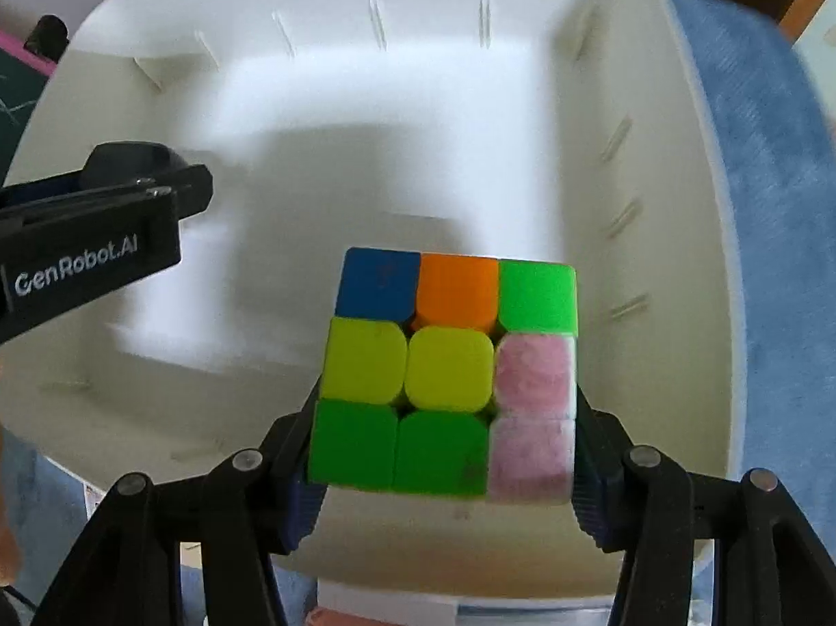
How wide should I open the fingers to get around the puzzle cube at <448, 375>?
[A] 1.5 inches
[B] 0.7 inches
[B] 0.7 inches
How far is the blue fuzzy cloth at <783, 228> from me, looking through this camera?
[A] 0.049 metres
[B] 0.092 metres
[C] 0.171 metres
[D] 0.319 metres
[C] 0.171 metres
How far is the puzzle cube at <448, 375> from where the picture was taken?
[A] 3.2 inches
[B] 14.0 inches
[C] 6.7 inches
[A] 3.2 inches
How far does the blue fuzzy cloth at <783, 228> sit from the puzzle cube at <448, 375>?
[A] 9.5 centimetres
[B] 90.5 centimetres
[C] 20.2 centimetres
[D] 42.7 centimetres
[C] 20.2 centimetres
